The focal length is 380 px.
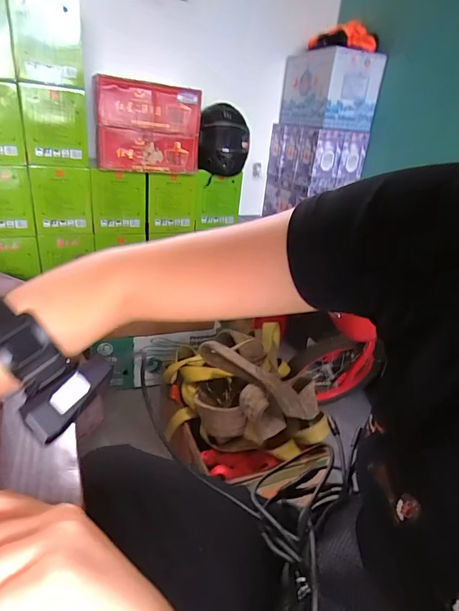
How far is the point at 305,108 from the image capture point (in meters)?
1.61

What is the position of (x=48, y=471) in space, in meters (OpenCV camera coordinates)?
(-0.149, 0.138, 0.314)

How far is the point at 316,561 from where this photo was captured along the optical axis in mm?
325

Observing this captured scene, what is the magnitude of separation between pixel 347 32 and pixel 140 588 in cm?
186.7

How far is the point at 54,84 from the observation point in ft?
4.14

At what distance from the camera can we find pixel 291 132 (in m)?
1.72

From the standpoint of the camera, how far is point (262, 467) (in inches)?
38.39

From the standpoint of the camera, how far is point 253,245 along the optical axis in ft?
0.87

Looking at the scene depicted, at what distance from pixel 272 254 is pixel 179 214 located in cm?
143.3

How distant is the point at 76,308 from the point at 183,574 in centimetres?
38.2

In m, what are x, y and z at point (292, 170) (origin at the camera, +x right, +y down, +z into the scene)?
(0.296, -0.634, 1.781)

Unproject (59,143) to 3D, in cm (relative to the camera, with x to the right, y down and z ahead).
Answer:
(-62.6, -59.7, 139.5)

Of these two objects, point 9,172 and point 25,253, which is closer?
point 9,172

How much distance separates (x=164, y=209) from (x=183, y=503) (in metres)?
1.28

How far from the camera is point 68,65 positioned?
123.3 centimetres

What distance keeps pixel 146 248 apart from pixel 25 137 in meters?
1.33

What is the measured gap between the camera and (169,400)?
1.18 meters

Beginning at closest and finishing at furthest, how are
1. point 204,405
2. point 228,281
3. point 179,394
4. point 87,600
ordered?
1. point 87,600
2. point 228,281
3. point 204,405
4. point 179,394

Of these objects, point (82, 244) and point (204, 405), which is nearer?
point (204, 405)

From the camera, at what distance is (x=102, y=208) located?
149.4cm

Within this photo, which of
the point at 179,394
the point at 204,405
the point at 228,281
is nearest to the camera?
the point at 228,281

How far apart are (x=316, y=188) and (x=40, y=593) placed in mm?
1702

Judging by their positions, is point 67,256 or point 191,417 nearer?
point 191,417
